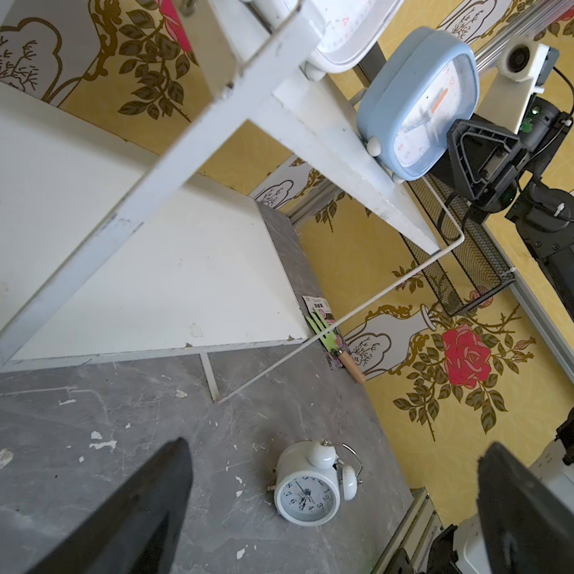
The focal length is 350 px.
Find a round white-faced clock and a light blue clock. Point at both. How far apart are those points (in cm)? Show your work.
Round white-faced clock: at (316, 480), depth ≈ 42.4 cm
Light blue clock: at (423, 92), depth ≈ 23.6 cm
Difference in the image plane ≈ 36.4 cm
Depth difference = 42.4 - 23.6 = 18.8 cm
Straight-line distance = sqrt(difference in the image plane^2 + depth difference^2) = sqrt(36.4^2 + 18.8^2) = 41.0 cm
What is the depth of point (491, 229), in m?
0.811
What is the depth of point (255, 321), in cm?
33.2
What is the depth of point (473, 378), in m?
0.784
